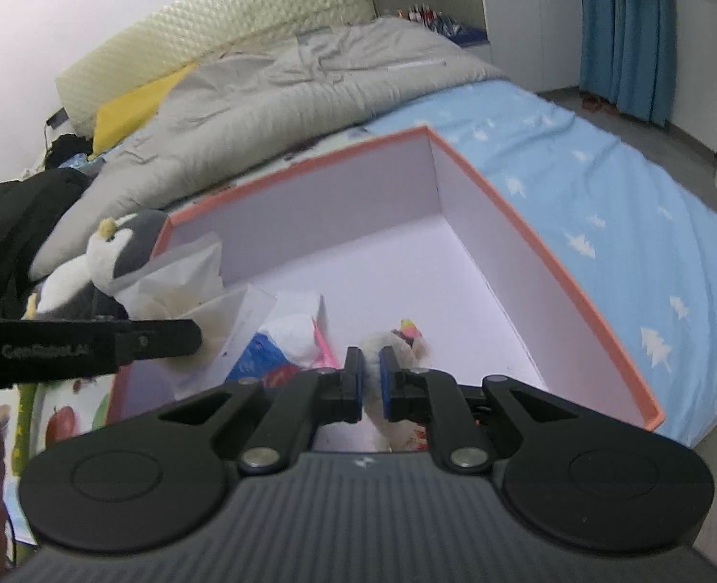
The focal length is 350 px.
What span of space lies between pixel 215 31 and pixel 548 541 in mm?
2036

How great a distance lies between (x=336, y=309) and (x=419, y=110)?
0.485 meters

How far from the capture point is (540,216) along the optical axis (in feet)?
1.228

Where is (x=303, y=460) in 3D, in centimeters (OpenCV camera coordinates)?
(-1.0, 3.0, 5.8)

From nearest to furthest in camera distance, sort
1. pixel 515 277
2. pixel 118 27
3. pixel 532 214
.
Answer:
pixel 515 277 → pixel 532 214 → pixel 118 27

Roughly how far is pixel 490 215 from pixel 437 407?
0.218 meters

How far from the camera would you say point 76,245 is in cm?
57.7

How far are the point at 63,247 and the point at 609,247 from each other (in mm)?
968

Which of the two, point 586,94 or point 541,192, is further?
point 586,94

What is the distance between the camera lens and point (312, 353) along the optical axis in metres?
0.316

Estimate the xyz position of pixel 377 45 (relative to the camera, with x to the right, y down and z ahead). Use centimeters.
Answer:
(5.6, -77.5, 92.9)

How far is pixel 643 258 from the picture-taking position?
0.294 metres

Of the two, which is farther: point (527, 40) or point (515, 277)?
point (527, 40)

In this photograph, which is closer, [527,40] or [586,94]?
[527,40]

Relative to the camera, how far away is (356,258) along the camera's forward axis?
40.2cm

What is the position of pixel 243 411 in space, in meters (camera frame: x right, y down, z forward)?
(-0.027, 0.028, 0.076)

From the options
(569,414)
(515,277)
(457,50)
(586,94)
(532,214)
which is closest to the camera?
(569,414)

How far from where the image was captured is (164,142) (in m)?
0.738

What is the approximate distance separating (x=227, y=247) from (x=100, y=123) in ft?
5.563

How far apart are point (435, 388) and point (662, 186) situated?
52.1cm

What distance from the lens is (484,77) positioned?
710mm

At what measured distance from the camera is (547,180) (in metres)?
0.415

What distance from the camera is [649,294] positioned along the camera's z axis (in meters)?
0.265
